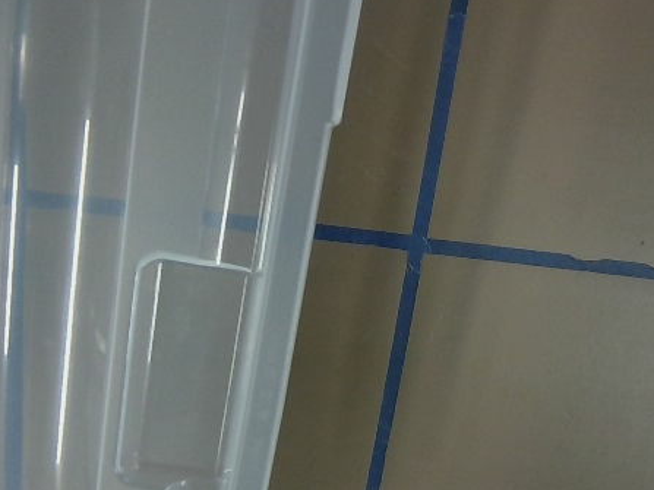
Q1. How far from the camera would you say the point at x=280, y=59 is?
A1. Approximately 39.5 cm.

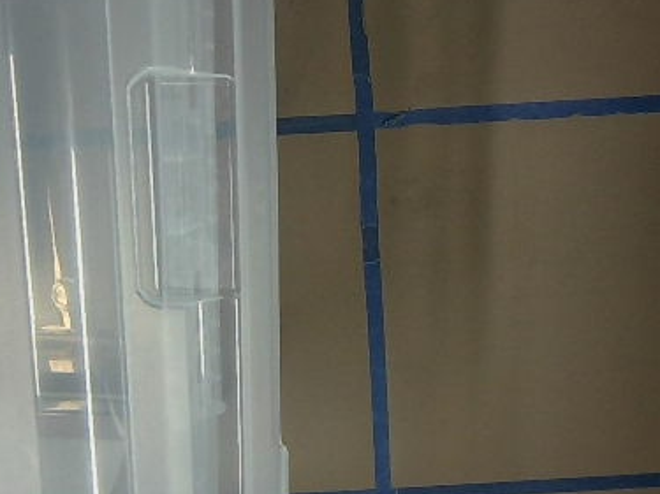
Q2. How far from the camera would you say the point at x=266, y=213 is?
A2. Approximately 30.2 cm.

